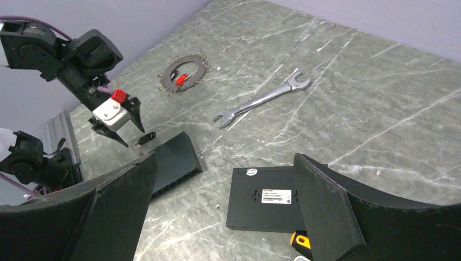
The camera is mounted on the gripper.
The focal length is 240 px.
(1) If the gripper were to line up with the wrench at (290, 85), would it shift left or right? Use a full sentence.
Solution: With respect to the fingers, the wrench at (290, 85) is located on the right.
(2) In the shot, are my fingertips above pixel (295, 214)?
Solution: Yes.
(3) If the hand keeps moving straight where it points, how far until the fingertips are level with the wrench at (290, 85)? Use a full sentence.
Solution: The gripper's remaining advance to be level with the wrench at (290, 85) is 12.3 in.
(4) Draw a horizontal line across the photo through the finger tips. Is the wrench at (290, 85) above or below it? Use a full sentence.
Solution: In the photo, the wrench at (290, 85) is above the finger tips.
